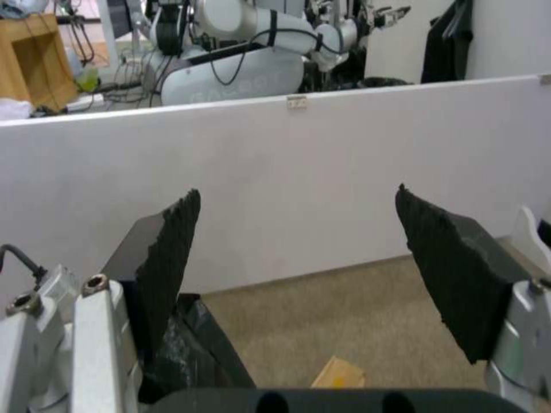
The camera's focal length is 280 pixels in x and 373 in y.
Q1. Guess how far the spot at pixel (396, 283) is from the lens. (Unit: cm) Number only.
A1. 87.6

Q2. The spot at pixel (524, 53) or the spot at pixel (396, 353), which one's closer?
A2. spot at pixel (396, 353)

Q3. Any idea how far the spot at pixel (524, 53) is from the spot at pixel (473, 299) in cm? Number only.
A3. 126.4

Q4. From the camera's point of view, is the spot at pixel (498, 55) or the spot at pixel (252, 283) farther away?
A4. spot at pixel (498, 55)

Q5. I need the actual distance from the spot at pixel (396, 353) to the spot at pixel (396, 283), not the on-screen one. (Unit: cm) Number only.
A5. 19.9

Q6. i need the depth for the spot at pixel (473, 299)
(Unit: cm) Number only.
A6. 8.6

